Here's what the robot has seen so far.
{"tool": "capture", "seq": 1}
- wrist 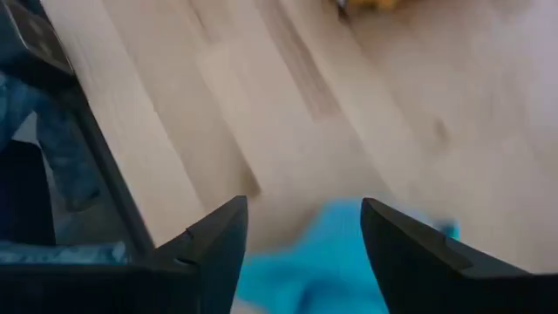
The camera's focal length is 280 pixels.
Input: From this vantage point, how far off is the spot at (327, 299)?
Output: 0.209 m
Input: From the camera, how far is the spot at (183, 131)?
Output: 0.229 m
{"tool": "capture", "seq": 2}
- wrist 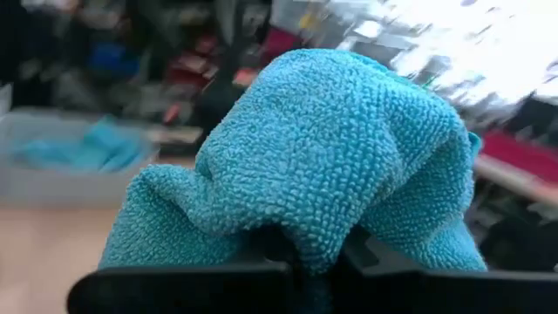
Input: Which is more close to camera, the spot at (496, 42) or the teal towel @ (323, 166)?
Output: the teal towel @ (323, 166)
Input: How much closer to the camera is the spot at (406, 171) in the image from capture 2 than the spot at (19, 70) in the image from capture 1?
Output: 0.102 m
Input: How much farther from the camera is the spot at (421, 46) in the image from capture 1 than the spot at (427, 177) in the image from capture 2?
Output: 0.169 m
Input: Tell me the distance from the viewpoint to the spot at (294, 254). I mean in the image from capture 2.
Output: 0.066 m
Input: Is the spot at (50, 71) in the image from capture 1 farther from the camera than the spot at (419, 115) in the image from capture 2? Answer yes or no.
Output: yes
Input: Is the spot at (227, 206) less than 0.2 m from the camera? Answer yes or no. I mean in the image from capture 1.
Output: yes
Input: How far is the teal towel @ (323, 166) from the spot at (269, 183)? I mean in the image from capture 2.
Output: 0.015 m
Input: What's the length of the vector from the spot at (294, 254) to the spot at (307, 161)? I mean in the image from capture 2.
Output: 0.025 m
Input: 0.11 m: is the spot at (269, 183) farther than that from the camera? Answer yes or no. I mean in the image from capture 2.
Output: no
